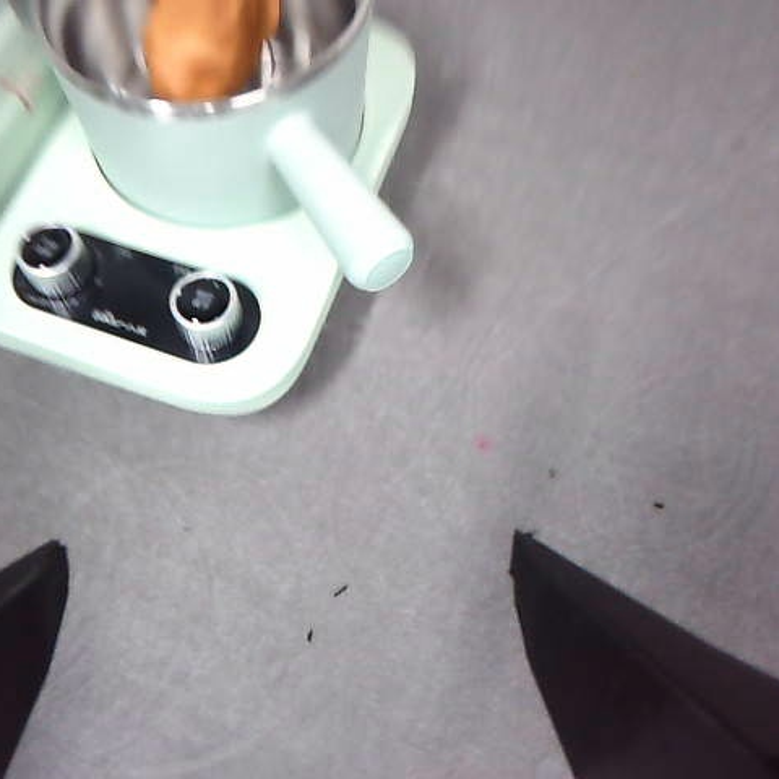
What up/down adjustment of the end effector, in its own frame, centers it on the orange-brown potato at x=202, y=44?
You'd move 9.6 cm up.
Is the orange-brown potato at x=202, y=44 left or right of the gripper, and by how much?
4.0 cm to the left, approximately.
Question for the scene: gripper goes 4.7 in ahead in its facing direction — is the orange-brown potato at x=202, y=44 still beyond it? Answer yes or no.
Yes
